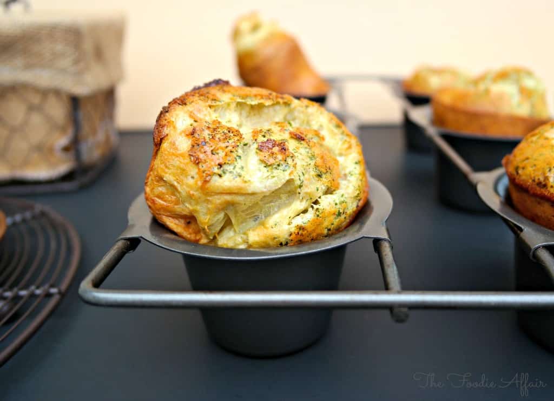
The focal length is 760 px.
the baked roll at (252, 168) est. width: 3 inches.
